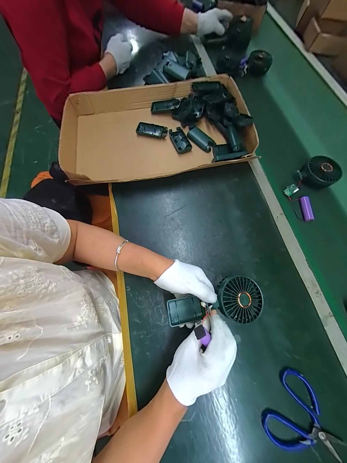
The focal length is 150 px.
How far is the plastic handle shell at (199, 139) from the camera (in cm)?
46.0
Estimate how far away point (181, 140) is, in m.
0.456
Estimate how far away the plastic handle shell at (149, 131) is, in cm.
47.9
